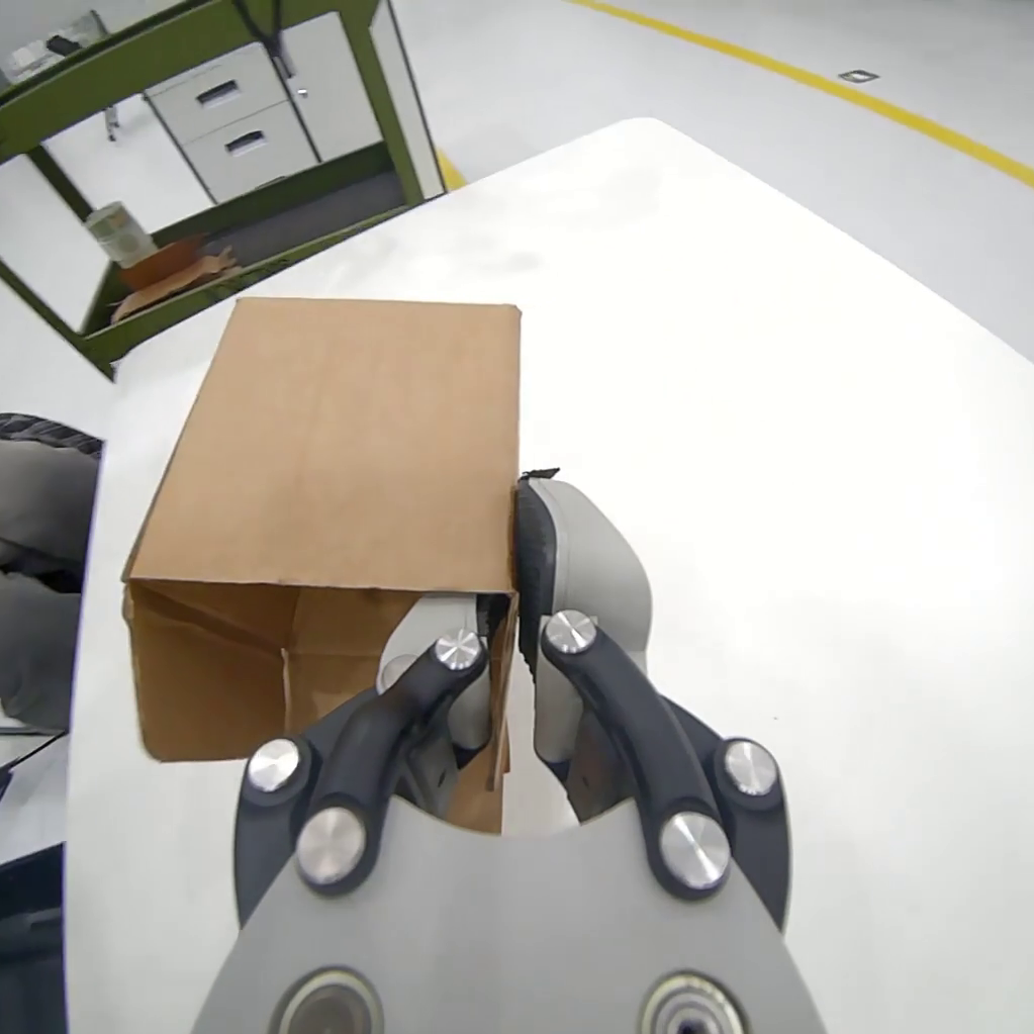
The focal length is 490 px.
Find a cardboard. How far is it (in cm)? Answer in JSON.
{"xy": [341, 476], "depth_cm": 10.8}
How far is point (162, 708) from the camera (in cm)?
11.0
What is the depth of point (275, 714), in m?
0.156
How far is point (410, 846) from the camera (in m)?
0.059
